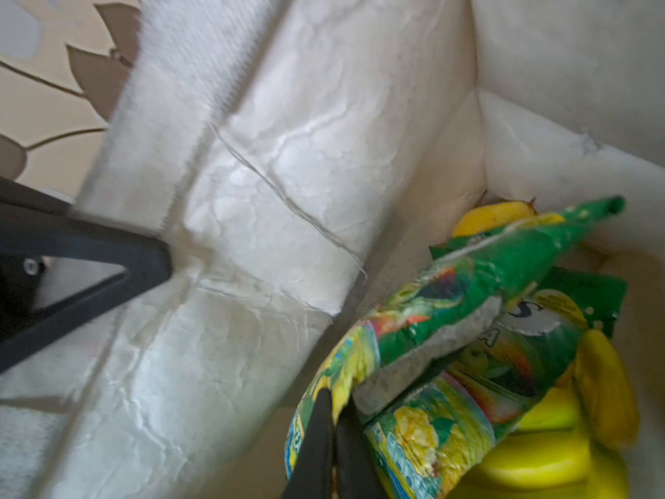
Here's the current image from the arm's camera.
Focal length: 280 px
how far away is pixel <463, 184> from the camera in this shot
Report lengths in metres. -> 0.224 metres
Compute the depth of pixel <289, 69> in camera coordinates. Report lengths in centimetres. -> 8.8 centimetres
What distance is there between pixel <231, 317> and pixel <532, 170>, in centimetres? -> 20.6 centimetres
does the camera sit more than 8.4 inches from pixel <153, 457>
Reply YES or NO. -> NO
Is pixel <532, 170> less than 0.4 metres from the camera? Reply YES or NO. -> YES
